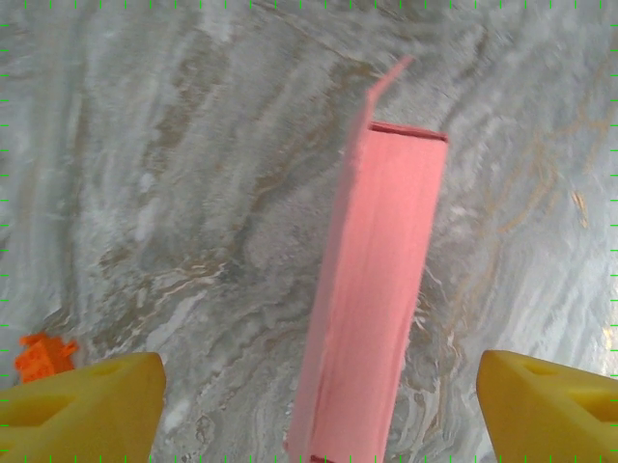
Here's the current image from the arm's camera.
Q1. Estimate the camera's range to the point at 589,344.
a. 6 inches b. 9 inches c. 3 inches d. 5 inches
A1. b

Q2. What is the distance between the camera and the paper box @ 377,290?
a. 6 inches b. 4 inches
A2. a

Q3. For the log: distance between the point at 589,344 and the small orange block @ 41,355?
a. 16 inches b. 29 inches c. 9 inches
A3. a

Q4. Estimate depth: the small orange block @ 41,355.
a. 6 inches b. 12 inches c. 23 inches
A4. b

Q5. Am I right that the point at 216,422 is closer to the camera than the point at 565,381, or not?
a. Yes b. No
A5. b

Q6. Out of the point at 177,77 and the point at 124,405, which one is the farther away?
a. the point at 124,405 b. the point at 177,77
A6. b

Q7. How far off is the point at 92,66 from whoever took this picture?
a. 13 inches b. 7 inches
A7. a

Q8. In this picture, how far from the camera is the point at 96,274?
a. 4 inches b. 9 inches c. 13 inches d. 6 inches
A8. c

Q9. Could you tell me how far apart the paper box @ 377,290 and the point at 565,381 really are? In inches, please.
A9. 4 inches.

